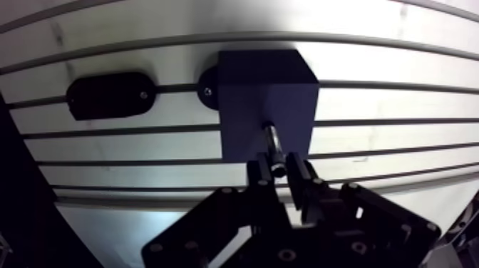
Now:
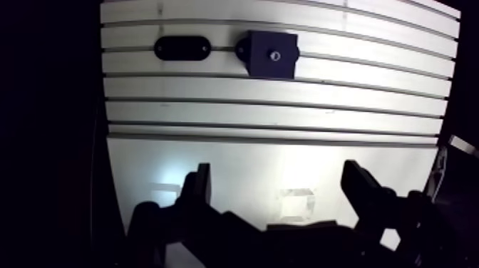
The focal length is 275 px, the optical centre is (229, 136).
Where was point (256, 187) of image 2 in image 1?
hidden
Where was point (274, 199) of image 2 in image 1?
hidden
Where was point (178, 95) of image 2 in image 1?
[124, 157]
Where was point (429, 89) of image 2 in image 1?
out of view
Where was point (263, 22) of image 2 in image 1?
[246, 31]
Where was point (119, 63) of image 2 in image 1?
[34, 122]
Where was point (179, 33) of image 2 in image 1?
[98, 70]
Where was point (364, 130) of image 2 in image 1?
[404, 172]
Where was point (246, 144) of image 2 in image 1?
hidden
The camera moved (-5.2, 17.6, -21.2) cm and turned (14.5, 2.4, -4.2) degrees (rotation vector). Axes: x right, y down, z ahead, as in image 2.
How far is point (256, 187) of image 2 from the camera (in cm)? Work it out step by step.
Match in image 1: hidden, so can't triangulate
Depth by eye ≈ 59.0 cm
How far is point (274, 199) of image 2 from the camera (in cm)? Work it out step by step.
Match in image 1: hidden, so can't triangulate
Depth by eye ≈ 60.4 cm
